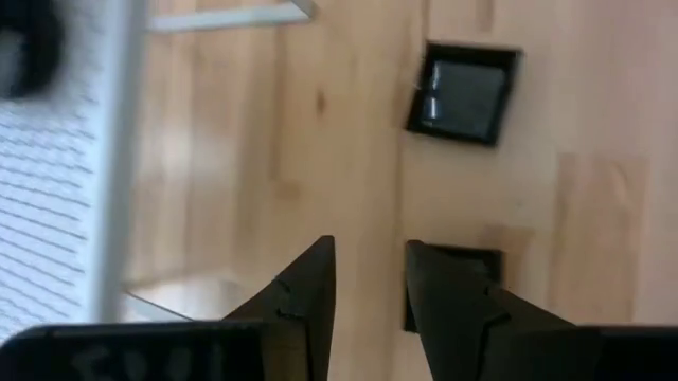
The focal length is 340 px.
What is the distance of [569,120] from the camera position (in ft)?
0.677

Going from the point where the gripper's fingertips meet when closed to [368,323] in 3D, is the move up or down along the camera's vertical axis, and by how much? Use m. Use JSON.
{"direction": "down", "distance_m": 0.080}

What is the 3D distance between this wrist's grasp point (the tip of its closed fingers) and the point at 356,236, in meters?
0.156

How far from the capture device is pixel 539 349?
0.151ft

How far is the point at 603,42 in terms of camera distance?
0.200 m

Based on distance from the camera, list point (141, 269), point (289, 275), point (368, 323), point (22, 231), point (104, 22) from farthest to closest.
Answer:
point (141, 269), point (368, 323), point (22, 231), point (104, 22), point (289, 275)

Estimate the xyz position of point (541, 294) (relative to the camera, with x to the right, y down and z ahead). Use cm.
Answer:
(12.5, 6.3, 21.2)

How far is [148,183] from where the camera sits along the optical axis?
36.7 cm

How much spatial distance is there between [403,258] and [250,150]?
0.539 feet

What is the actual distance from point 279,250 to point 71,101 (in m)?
0.179

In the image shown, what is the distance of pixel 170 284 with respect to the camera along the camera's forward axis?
353 mm

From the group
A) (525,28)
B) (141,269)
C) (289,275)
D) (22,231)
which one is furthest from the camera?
(141,269)

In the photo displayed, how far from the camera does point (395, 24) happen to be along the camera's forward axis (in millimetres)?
253

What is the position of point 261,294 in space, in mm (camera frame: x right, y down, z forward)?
(-16, 20, 69)

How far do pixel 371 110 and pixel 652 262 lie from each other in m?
0.196

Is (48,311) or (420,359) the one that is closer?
(48,311)

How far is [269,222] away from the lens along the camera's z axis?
0.299m

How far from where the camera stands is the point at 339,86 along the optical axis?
272 mm

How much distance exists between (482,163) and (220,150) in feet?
0.755

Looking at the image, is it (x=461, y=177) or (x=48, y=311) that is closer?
(x=48, y=311)

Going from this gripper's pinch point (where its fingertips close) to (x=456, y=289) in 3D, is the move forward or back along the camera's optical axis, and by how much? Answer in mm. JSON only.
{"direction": "back", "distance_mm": 37}

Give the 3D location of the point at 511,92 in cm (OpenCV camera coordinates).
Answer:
(10.8, -6.5, 21.7)

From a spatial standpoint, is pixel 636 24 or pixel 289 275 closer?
pixel 289 275

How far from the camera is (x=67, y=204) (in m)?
0.163

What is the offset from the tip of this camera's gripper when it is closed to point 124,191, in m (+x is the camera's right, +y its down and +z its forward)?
(-0.112, -0.020, 0.049)

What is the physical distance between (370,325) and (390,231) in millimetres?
74

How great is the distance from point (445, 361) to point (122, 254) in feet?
0.507
